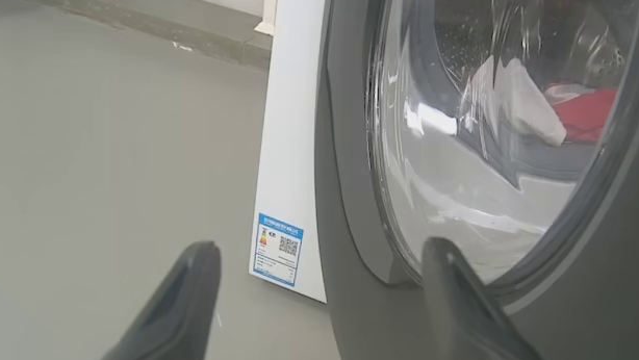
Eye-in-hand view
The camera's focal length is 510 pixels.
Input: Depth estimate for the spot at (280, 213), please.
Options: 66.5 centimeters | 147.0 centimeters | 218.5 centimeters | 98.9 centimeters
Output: 66.5 centimeters
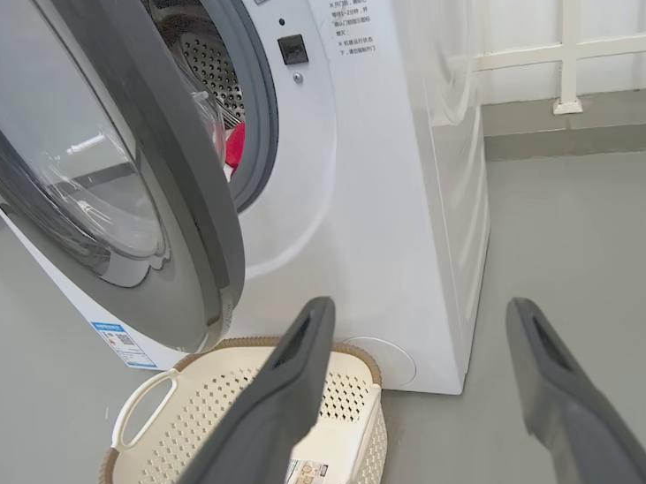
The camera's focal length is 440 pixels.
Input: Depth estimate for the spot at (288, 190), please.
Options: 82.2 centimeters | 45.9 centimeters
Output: 45.9 centimeters
